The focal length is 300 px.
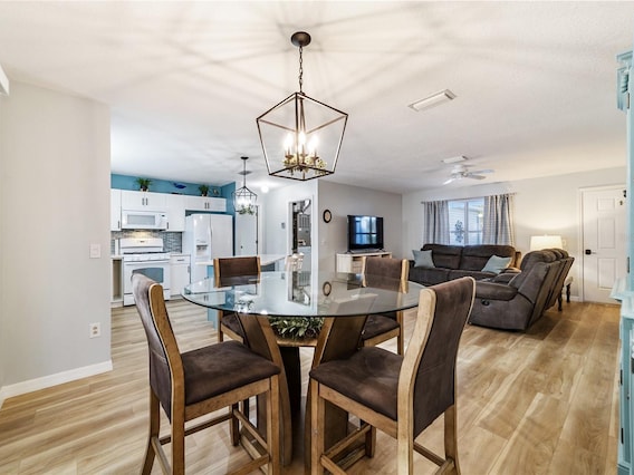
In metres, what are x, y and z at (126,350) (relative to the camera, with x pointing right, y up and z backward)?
(-1.96, -1.16, -2.95)

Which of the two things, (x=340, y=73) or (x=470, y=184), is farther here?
(x=470, y=184)

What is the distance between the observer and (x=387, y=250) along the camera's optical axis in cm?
755

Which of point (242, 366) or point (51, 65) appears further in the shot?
point (51, 65)

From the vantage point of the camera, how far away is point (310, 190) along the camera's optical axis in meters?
6.06

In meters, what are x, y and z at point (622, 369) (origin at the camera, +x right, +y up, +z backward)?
(1.46, -0.63, -1.50)

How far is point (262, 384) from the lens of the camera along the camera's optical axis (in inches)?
51.9

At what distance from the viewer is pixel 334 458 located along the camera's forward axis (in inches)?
61.5

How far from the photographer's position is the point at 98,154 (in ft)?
8.18

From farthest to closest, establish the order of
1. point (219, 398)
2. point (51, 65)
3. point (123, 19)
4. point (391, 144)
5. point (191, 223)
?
1. point (191, 223)
2. point (391, 144)
3. point (51, 65)
4. point (123, 19)
5. point (219, 398)

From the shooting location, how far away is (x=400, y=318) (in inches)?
83.4

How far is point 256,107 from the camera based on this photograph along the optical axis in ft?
8.86

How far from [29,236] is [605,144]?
20.6 ft

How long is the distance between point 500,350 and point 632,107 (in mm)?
2529

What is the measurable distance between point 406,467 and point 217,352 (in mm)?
930

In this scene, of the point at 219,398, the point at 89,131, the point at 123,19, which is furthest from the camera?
the point at 89,131

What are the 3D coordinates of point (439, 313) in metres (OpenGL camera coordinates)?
(0.41, -0.26, -1.03)

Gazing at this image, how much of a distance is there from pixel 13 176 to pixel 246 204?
2.91 metres

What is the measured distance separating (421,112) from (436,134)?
2.37 feet

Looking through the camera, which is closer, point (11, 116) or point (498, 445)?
point (498, 445)

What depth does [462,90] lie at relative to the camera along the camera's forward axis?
97.1 inches

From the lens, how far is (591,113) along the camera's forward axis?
296 cm

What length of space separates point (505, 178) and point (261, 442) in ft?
21.6
